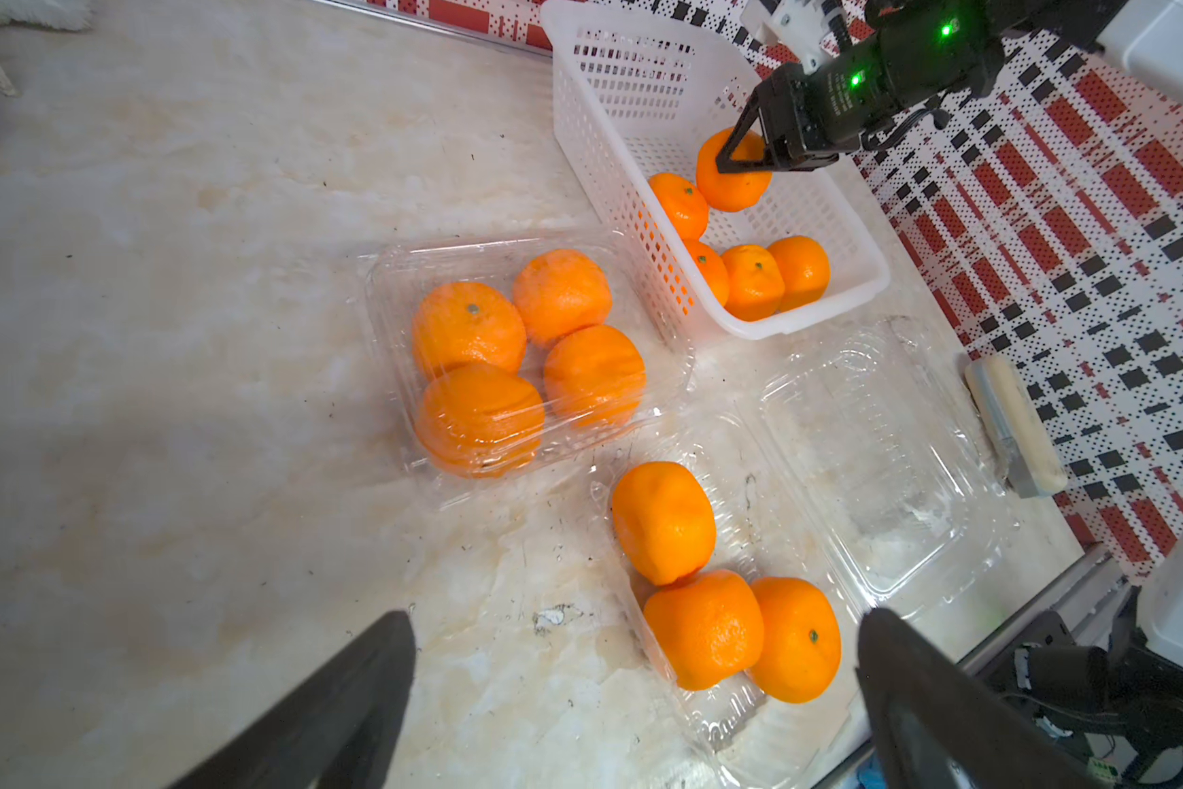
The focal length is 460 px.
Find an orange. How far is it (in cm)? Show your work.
Location: (703, 617)
Opposite edges: (662, 650), (757, 602)
Size in the image = √((757 - 662)² + (650 - 602)²) = 106 px
Real size ≈ 6.4 cm
Distance from the camera = focal length · real size / size in the image = 460 · 6.4 / 106 = 27.8 cm
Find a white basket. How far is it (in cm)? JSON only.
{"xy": [653, 81], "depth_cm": 52.6}
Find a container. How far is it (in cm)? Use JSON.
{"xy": [761, 739], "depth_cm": 31.3}
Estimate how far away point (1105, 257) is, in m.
0.584
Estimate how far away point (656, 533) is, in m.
0.277
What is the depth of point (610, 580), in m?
0.317
